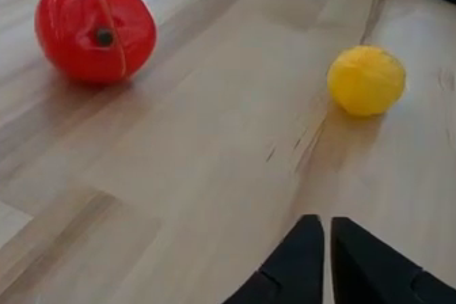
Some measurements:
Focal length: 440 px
On which side, left or right, of the fingers is the red tomato?
=> left
Compute the distance along the gripper's forward axis from the finger tips to the red tomato.
=> 132 mm
